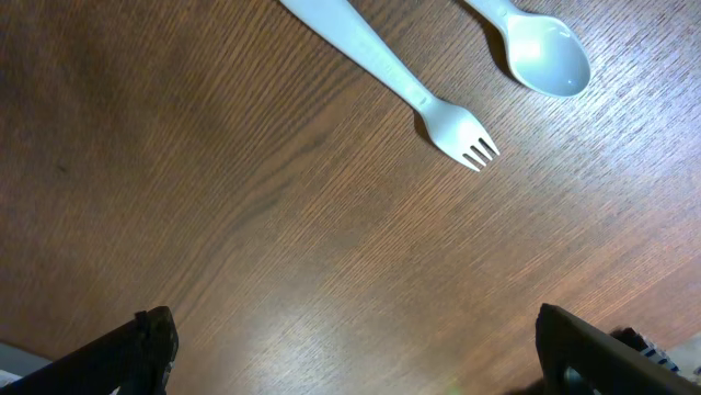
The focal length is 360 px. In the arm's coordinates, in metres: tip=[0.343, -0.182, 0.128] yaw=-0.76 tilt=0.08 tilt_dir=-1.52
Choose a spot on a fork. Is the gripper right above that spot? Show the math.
Fork: pixel (458, 135)
Going straight down, the gripper lands at: (335, 149)
Gap right in the image ≈ 0.070 m
Gap up in the image ≈ 0.012 m
Image right, in the arm's axes = (cos(yaw), sin(yaw)) = (cos(-0.76), sin(-0.76)) = (0.725, -0.689)
Image up, in the arm's axes = (-sin(yaw), cos(yaw)) = (0.689, 0.725)
Move = gap right * image right + gap up * image up = 0.070 * (0.725, -0.689) + 0.012 * (0.689, 0.725) = (0.059, -0.040) m
New position = tip + move = (0.343, -0.182) + (0.059, -0.040) = (0.402, -0.222) m
Length of the move = sqrt(0.059^2 + (-0.040)^2) = 0.071 m
Lined up (within 0.02 m)? 0.071 >= 0.02, so no
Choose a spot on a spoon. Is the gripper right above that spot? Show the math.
Spoon: pixel (549, 60)
Going straight down, the gripper lands at: (335, 149)
Gap right in the image ≈ 0.114 m
Gap up in the image ≈ 0.053 m
Image right, in the arm's axes = (cos(yaw), sin(yaw)) = (cos(-0.76), sin(-0.76)) = (0.725, -0.689)
Image up, in the arm's axes = (-sin(yaw), cos(yaw)) = (0.689, 0.725)
Move = gap right * image right + gap up * image up = 0.114 * (0.725, -0.689) + 0.053 * (0.689, 0.725) = (0.119, -0.040) m
New position = tip + move = (0.343, -0.182) + (0.119, -0.040) = (0.462, -0.222) m
Length of the move = sqrt(0.119^2 + (-0.040)^2) = 0.126 m
Lined up (within 0.02 m)? 0.126 >= 0.02, so no
